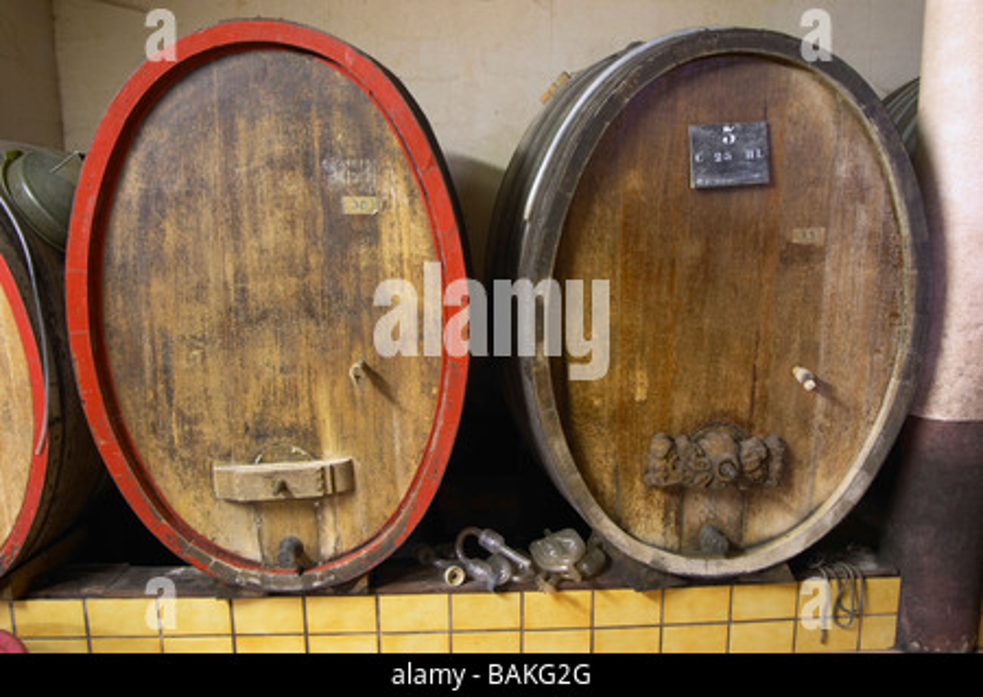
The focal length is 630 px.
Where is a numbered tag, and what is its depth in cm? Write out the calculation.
Position in the image: (730, 156)
Edges: (691, 158), (770, 151)
Apparent size = √((770 - 691)² + (158 - 151)²) = 79 px
Physical size ≈ 23.4 cm
Depth = focal length × physical size / apparent size = 630 × 23.4 / 79 = 186.6 cm
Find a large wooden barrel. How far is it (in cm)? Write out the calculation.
Position in the image: (265, 304)
Edges: (243, 20), (282, 588)
Apparent size = √((282 - 243)² + (588 - 20)²) = 569 px
Physical size ≈ 175.9 cm
Depth = focal length × physical size / apparent size = 630 × 175.9 / 569 = 194.8 cm
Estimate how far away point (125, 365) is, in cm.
197.7
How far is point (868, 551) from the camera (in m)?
2.347
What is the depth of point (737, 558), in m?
2.068
